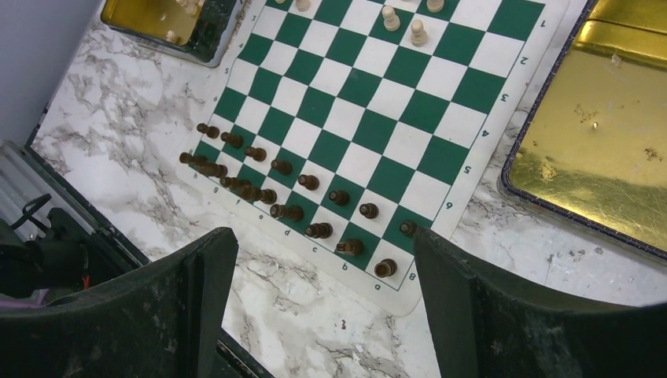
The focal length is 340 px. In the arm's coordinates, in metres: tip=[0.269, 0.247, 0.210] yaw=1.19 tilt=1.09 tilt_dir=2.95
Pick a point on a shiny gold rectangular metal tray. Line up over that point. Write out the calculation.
Shiny gold rectangular metal tray: pixel (584, 168)
Where the gripper would land: (400, 244)
Offset right in the image ≈ 0.156 m
Offset up in the image ≈ 0.058 m
Image right, in the arm's axes = (cos(yaw), sin(yaw)) = (cos(1.19), sin(1.19)) = (0.372, 0.928)
Image up, in the arm's axes = (-sin(yaw), cos(yaw)) = (-0.928, 0.372)
Move = offset right × image right + offset up × image up = 0.156 × (0.372, 0.928) + 0.058 × (-0.928, 0.372) = (0.004, 0.166) m
Target = tip + move = (0.269, 0.247) + (0.004, 0.166) = (0.273, 0.413) m
Length of the move = √(0.004² + 0.166²) = 0.166 m
Lined up before moving (within 0.02 m)? 0.166 ≥ 0.02, so no
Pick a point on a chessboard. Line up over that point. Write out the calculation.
Chessboard: pixel (369, 87)
Where the gripper would land: (400, 244)
Offset right in the image ≈ -0.024 m
Offset up in the image ≈ 0.163 m
Image right, in the arm's axes = (cos(yaw), sin(yaw)) = (cos(1.19), sin(1.19)) = (0.372, 0.928)
Image up, in the arm's axes = (-sin(yaw), cos(yaw)) = (-0.928, 0.372)
Move = offset right × image right + offset up × image up = -0.024 × (0.372, 0.928) + 0.163 × (-0.928, 0.372) = (-0.160, 0.038) m
Target = tip + move = (0.269, 0.247) + (-0.160, 0.038) = (0.109, 0.285) m
Length of the move = √((-0.160)² + 0.038²) = 0.164 m
Lined up before moving (within 0.02 m)? 0.164 ≥ 0.02, so no
